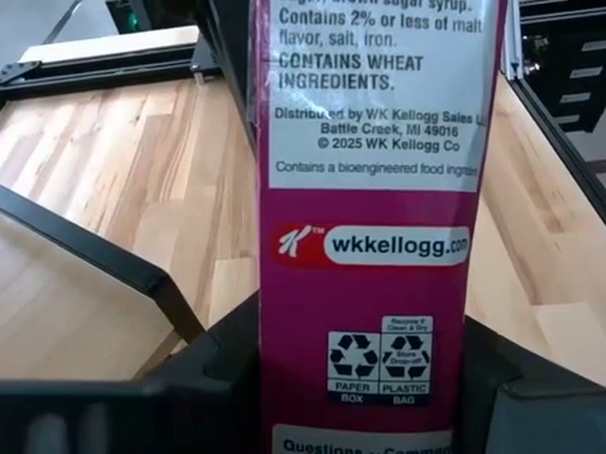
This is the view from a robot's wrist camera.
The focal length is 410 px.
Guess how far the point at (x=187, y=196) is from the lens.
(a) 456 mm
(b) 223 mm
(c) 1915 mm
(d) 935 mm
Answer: (a) 456 mm
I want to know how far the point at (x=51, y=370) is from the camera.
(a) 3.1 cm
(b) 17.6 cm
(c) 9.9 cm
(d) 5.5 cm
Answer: (b) 17.6 cm
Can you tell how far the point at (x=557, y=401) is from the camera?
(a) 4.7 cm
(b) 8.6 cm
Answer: (a) 4.7 cm
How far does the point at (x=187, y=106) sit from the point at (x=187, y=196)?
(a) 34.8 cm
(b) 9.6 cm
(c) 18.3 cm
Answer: (c) 18.3 cm
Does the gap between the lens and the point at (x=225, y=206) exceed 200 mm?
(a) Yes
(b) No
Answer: (a) Yes
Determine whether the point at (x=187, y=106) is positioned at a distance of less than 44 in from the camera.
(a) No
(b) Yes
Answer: (b) Yes
